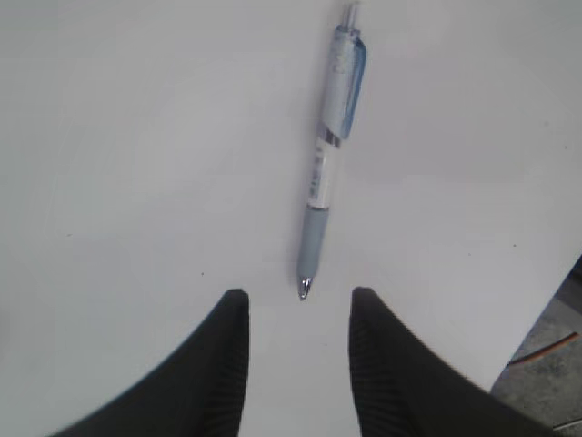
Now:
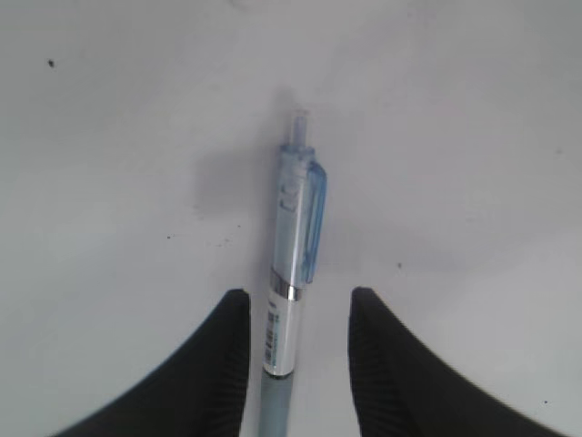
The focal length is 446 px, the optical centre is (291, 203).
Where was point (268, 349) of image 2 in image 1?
[312, 186]
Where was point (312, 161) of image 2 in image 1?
[357, 39]
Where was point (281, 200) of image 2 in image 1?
[334, 65]
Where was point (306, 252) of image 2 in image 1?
[348, 109]
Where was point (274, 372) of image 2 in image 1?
[316, 205]
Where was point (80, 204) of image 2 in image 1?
[187, 67]
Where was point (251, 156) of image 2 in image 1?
[314, 35]
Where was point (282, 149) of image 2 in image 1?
[337, 29]
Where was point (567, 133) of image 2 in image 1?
[538, 28]
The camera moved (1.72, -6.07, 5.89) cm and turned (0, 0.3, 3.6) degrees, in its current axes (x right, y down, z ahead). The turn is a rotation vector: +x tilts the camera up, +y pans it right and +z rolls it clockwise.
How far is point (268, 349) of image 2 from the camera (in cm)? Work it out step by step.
Match in image 1: (312, 186)
Lens distortion: small
With the camera's turn undone = (312, 186) rotated by (0, -0.3, -3.6) degrees = (309, 185)
Disparity in y = 185 − 349 = -164 px
Pixels from centre = 185 − 203 = -18 px
Depth = (focal length × move down − pixels from centre × move ahead) ÷ disparity = (446 × (-6.07) − (-18) × 5.89) ÷ (-164) = (-2707.22 − (-106.02)) ÷ (-164) = -2601.2 ÷ (-164) = 15.9 cm
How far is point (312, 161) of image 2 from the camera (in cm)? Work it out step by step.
Match in image 1: (357, 39)
Lens distortion: small
With the camera's turn undone = (357, 39) rotated by (0, -0.3, -3.6) degrees = (344, 35)
Disparity in y = 35 − 161 = -126 px
Pixels from centre = 35 − 203 = -168 px
Depth = (focal length × move down − pixels from centre × move ahead) ÷ disparity = (446 × (-6.07) − (-168) × 5.89) ÷ (-126) = (-2707.22 − (-989.52)) ÷ (-126) = -1717.7 ÷ (-126) = 13.6 cm
